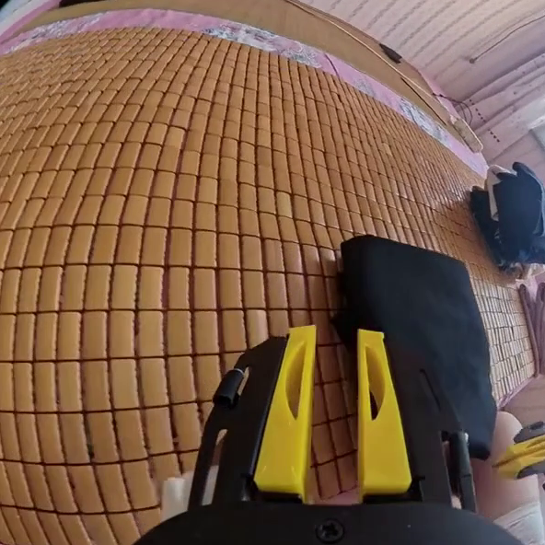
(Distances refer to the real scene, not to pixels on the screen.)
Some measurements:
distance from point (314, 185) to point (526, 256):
71 centimetres
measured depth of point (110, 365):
23 centimetres
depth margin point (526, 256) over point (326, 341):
23 centimetres
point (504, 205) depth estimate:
61 centimetres
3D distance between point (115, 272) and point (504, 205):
98 centimetres
